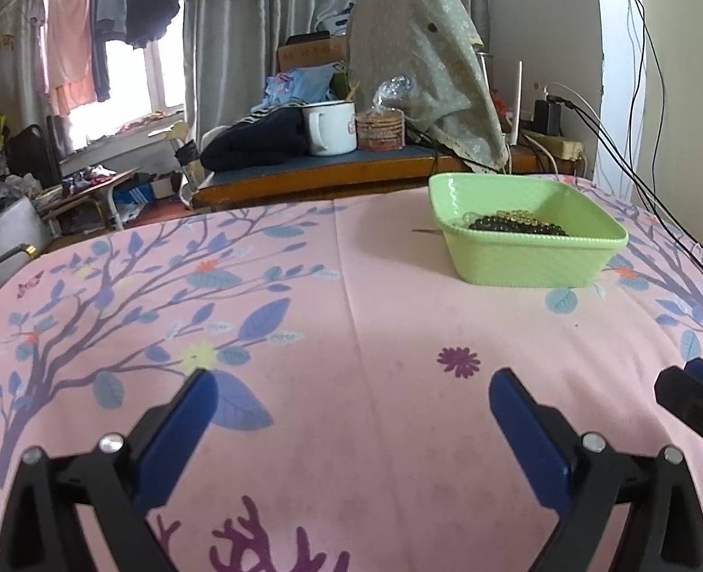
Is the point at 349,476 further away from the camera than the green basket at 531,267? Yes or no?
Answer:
no
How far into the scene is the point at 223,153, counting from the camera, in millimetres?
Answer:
Estimated at 484 mm.
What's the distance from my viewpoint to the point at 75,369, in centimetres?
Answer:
That's 19.8 cm.
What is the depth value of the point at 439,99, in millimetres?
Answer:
About 453 mm.
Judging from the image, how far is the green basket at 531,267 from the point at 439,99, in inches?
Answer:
About 14.1 in, straight-line.
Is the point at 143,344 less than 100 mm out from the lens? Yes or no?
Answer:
no
